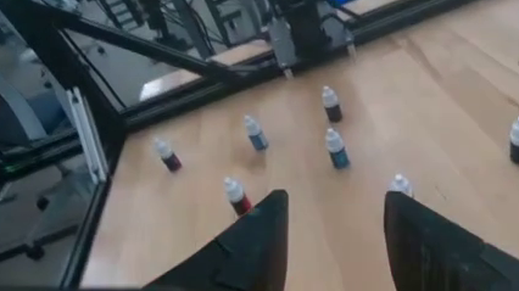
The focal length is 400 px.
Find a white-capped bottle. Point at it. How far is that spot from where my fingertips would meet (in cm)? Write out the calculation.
Where the fingertips would meet: at (341, 216), depth ≈ 10.9 cm
White-capped bottle: at (331, 105), depth ≈ 49.4 cm
Ahead = object depth − fingertip depth = 49.4 − 10.9 = 38.5 cm
Right of the fingertips ≈ 2.6 cm
Down from the fingertips ≈ -7.4 cm
Distance = √(ahead² + right² + down²) = √(38.5² + 2.6² + (-7.4)²) = 39.3 cm
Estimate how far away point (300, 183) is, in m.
0.445
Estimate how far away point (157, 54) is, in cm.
59.7
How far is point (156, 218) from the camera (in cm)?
48.0
